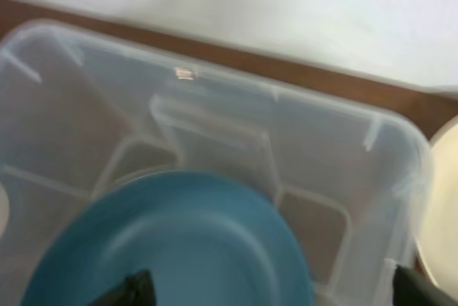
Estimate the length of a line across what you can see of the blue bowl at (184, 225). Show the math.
Actual size ≈ 19.0 cm
Opposite edges: (43, 258), (303, 258)
Size in pixels = 303 − 43 = 260 px
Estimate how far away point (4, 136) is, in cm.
21.9
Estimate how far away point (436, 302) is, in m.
0.07
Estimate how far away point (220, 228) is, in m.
0.25
